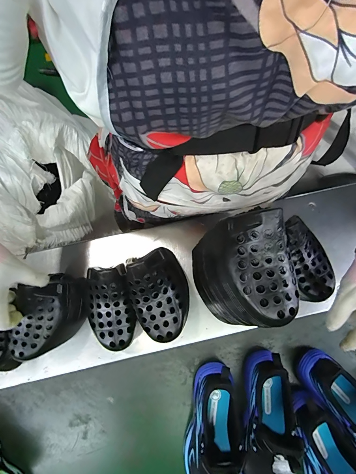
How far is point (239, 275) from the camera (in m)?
0.318
